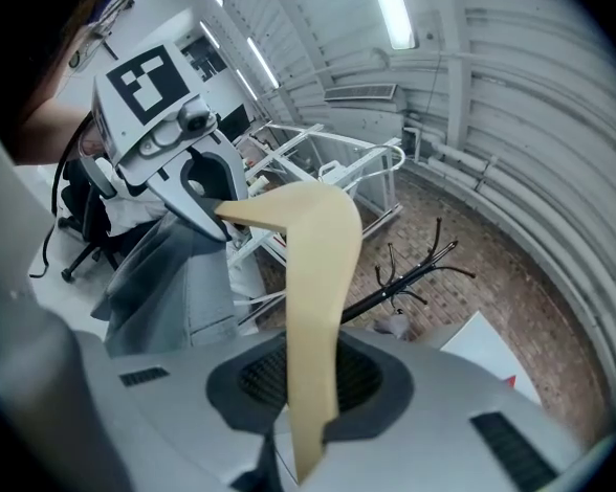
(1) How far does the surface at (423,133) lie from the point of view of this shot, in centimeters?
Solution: 101.6 centimeters
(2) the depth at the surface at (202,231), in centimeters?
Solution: 13.2 centimeters
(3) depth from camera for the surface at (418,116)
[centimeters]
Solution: 112.2 centimeters
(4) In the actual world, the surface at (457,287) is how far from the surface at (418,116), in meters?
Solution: 1.651 meters
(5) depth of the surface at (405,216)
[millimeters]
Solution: 1234 millimeters
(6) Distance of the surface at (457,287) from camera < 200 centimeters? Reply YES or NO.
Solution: YES
